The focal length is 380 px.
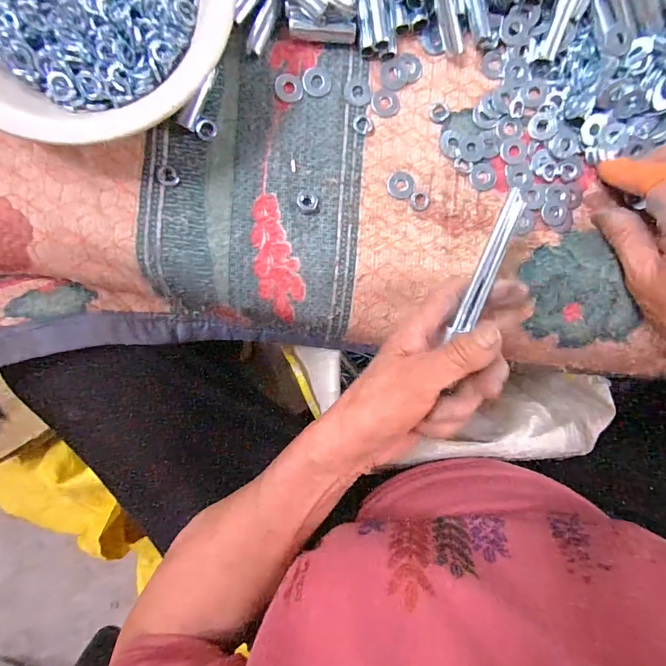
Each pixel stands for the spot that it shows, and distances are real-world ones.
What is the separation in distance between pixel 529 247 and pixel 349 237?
0.127 meters

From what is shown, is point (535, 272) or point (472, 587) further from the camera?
point (535, 272)

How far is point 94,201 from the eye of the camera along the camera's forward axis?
0.231 metres

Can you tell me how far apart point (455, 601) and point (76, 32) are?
0.367m

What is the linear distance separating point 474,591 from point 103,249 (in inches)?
11.42

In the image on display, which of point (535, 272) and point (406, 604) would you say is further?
point (535, 272)

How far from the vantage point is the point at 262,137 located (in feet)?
0.826

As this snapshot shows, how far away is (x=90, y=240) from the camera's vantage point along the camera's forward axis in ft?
0.762

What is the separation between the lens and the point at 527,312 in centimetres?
27.7

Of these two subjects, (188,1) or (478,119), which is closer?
(188,1)

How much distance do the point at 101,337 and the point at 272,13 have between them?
24.1 centimetres

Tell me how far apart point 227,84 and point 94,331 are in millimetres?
187

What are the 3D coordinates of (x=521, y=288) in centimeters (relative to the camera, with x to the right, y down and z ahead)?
(11.7, -2.8, 23.8)

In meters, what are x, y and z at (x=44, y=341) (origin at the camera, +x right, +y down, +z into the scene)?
(-0.189, 0.006, 0.253)

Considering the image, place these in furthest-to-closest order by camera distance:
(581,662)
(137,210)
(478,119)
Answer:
(478,119) → (137,210) → (581,662)

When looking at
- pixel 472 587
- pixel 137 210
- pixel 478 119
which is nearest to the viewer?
pixel 472 587

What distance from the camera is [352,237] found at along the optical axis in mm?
261

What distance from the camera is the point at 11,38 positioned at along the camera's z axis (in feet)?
0.669

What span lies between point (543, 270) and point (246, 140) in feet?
0.724

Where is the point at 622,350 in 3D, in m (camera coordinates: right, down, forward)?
(0.217, 0.013, 0.289)

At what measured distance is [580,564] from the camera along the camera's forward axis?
222 mm

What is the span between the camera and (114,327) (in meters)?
0.275

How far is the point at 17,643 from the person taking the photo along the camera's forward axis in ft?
2.580
